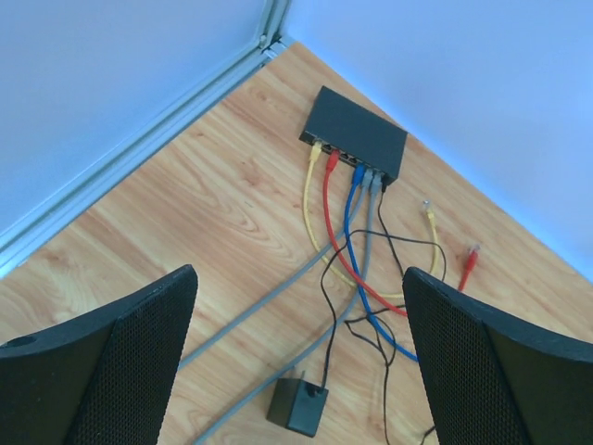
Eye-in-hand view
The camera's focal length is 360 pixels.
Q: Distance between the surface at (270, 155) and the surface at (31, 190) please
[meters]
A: roughly 0.280 m
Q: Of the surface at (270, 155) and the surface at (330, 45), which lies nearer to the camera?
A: the surface at (270, 155)
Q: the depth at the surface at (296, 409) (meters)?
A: roughly 0.321 m
